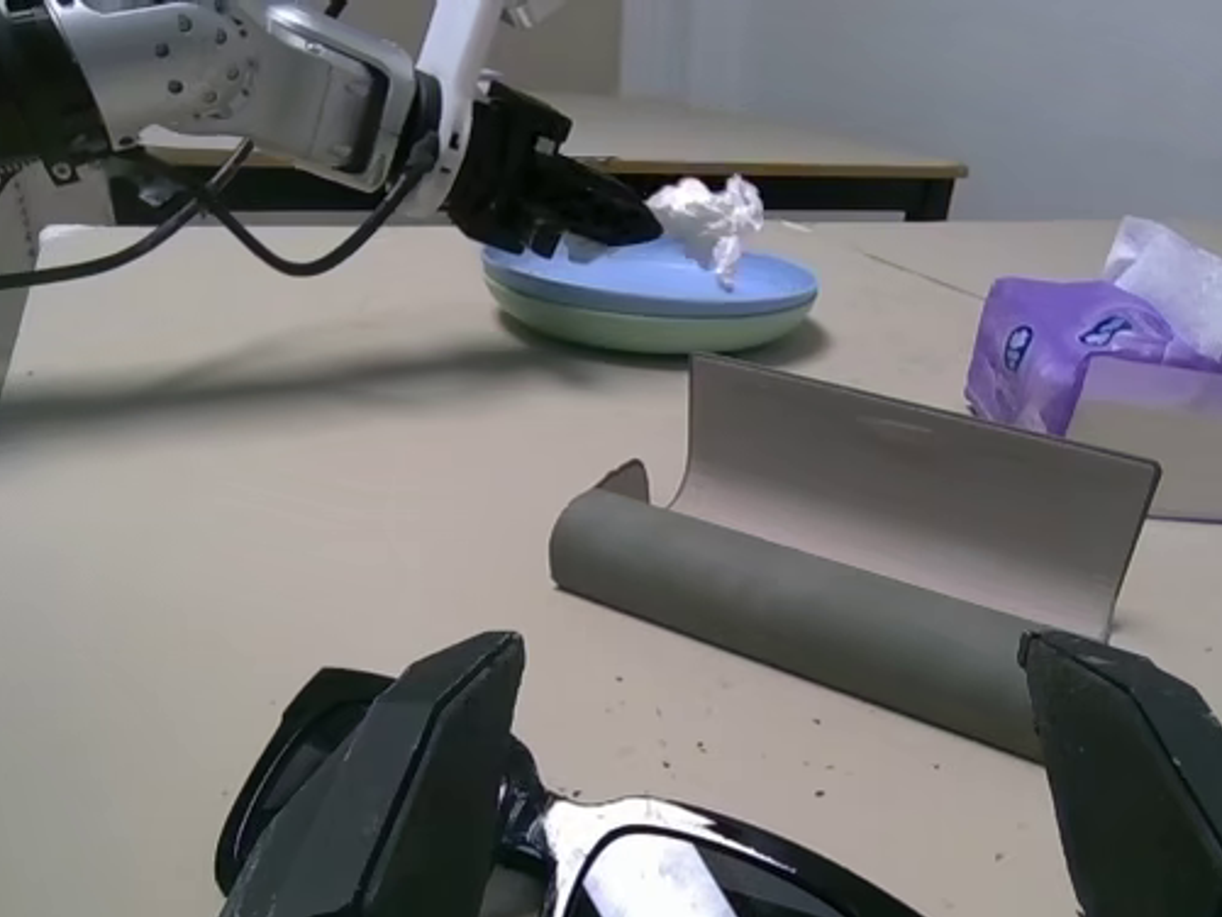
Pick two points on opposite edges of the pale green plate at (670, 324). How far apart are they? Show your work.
Actual size ≈ 14.4 cm
Opposite edges: (505, 311), (783, 334)
Size in the image = √((783 − 505)² + (334 − 311)²) = 279 px
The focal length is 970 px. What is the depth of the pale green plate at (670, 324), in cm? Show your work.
Distance = focal length × actual size / size in the image = 970 × 14.4 / 279 = 50.1 cm
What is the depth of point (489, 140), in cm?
42.4
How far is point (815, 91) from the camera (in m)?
2.42
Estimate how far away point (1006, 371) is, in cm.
40.7
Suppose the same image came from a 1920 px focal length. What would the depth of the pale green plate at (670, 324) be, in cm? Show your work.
Distance = focal length × actual size / size in the image = 1920 × 14.4 / 279 = 99.1 cm
